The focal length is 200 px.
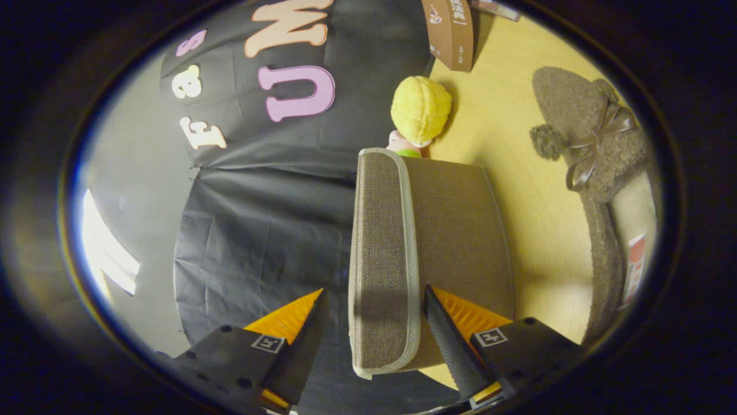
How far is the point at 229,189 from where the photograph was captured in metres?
0.952

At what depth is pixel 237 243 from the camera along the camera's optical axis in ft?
2.772

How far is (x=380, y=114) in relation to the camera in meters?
0.701

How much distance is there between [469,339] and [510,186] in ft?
0.804

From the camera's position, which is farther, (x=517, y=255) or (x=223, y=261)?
(x=223, y=261)

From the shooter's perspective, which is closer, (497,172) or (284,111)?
(497,172)

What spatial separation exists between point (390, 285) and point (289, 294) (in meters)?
0.820

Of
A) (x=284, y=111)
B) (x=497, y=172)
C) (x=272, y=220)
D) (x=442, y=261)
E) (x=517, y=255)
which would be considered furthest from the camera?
(x=272, y=220)

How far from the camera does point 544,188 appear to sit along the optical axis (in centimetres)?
16.5

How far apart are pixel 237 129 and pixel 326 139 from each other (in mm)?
479

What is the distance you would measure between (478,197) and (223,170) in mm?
1326

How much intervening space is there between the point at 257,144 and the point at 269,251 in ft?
2.019

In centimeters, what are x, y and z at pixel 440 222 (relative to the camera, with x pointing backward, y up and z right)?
(-18.6, -1.7, 7.1)

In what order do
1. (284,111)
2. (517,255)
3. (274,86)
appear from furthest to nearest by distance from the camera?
(284,111) > (274,86) > (517,255)

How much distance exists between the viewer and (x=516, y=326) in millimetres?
57

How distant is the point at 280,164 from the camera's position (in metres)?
0.941

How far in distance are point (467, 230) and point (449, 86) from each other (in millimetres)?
374

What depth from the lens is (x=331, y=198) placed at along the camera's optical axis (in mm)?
931

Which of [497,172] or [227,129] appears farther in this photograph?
[227,129]

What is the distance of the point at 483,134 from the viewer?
26.4 centimetres

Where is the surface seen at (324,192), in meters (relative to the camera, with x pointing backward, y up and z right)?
(-0.931, 0.082, -0.213)

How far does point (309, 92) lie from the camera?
61.0 centimetres

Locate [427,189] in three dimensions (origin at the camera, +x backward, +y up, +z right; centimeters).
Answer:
(-20.3, 2.3, 6.3)
